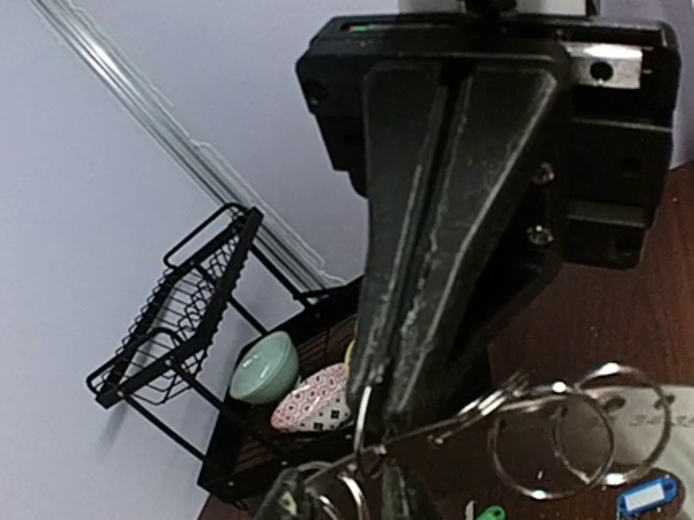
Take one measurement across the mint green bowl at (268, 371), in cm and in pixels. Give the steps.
Physical size ≈ 10.1 cm
Edge pixels: (240, 399), (292, 347)
Size in the image = sqrt((292 - 240)^2 + (399 - 347)^2) = 74 px
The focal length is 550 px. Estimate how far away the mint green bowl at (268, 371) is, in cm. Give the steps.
Distance = focal length * physical size / size in the image = 550 * 10.1 / 74 = 75.1 cm
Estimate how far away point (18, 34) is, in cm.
76.9
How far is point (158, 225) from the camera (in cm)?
85.4
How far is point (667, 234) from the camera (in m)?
0.518
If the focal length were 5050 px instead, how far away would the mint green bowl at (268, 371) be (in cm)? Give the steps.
Distance = focal length * physical size / size in the image = 5050 * 10.1 / 74 = 689.3 cm
